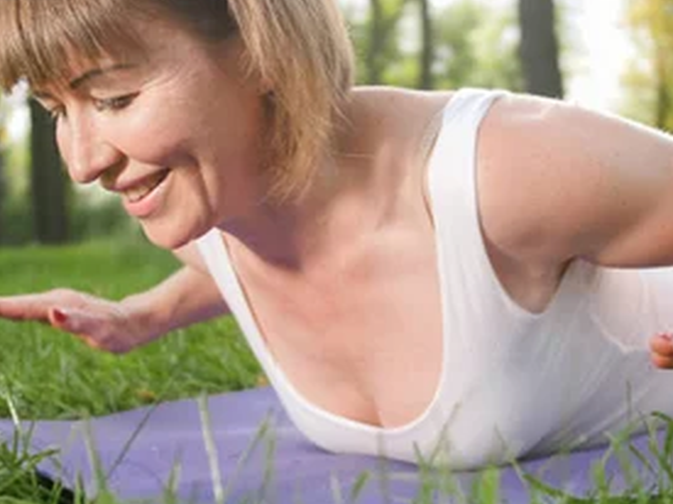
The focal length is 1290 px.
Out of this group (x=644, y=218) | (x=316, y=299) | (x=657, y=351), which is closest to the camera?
(x=657, y=351)

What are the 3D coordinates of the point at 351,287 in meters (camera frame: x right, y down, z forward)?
(0.03, 0.06, 2.33)

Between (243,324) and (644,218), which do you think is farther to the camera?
(243,324)

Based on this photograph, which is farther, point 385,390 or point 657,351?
point 385,390

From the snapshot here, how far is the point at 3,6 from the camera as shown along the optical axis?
2118mm

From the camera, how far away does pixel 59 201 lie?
14320mm

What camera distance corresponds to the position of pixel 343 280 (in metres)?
2.34

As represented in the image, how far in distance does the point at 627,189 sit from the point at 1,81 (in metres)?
1.06

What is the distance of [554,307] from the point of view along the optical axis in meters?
2.27

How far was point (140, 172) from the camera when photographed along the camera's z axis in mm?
2080

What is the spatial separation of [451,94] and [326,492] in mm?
749

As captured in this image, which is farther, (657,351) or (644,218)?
(644,218)

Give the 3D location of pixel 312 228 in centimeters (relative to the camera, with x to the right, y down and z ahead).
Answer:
(-4, -4, 234)

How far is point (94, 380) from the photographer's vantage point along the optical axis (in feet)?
11.0

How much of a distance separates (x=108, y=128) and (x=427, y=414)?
2.41 feet

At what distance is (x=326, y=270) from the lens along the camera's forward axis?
235cm

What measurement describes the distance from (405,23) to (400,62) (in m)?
1.74

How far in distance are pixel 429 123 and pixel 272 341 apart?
2.07ft

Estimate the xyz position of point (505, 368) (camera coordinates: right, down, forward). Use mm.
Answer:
(293, 202, 2234)

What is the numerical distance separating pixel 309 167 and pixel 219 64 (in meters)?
0.23

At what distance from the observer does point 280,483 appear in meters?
2.10

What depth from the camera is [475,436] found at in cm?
225

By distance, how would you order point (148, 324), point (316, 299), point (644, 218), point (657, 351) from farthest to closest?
point (148, 324), point (316, 299), point (644, 218), point (657, 351)
